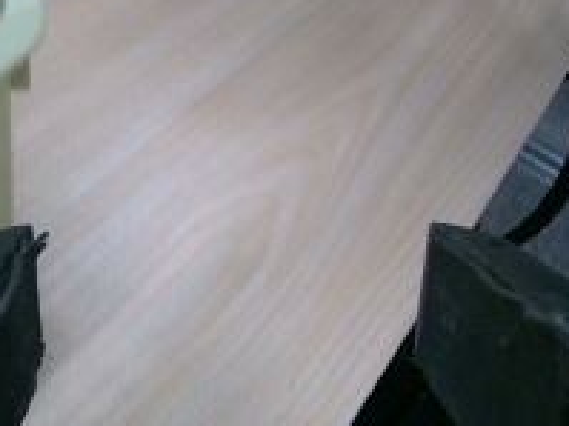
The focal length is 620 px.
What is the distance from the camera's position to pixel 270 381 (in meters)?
0.185

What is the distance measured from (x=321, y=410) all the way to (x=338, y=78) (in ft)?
0.486

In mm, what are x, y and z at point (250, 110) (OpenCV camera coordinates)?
(-14, -41, 248)

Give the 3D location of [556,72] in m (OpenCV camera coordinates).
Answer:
(0.130, -0.068, 0.327)

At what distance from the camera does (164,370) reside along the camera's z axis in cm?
17.6

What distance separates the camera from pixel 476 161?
27.2cm

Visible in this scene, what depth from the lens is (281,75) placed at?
26.6cm

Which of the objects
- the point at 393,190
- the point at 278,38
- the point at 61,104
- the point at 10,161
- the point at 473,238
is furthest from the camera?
the point at 278,38

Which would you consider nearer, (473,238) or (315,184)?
(473,238)

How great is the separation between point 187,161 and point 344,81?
0.294ft

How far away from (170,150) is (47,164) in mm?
45

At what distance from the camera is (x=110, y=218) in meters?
0.198

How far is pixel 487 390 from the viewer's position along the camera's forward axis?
0.084 m

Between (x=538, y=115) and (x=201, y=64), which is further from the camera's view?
(x=538, y=115)

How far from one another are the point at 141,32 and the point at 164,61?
1.8 centimetres

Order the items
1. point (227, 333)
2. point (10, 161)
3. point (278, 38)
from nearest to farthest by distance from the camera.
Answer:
point (10, 161) < point (227, 333) < point (278, 38)

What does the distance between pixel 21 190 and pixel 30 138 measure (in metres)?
0.022

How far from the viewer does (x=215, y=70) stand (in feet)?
0.840

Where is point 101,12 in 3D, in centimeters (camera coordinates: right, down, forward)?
(-7.7, -8.5, 25.5)

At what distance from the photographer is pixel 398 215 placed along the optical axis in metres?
0.241

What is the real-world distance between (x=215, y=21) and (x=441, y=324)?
21.3 cm

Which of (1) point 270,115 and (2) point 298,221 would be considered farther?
(1) point 270,115

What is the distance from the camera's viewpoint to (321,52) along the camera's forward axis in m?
0.284
